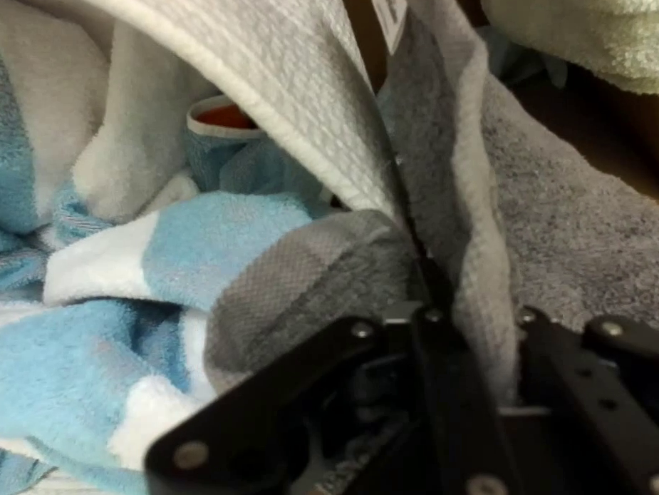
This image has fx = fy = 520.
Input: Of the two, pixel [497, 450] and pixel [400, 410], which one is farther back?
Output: pixel [400, 410]
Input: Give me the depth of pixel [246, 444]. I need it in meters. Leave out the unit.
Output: 0.088
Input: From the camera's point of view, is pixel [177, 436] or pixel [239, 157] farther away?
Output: pixel [239, 157]
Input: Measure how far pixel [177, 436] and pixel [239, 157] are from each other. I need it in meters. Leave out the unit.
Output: 0.255
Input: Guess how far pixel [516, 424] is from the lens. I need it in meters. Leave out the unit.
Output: 0.092
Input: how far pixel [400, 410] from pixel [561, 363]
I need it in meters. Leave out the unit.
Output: 0.042
